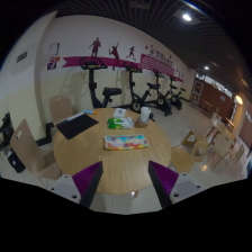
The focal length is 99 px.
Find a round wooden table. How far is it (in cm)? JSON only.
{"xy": [90, 158], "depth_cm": 50.9}
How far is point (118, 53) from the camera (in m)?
2.002
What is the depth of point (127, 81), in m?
2.715
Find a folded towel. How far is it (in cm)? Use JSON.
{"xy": [125, 142], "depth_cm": 64.7}
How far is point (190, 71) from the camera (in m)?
5.063
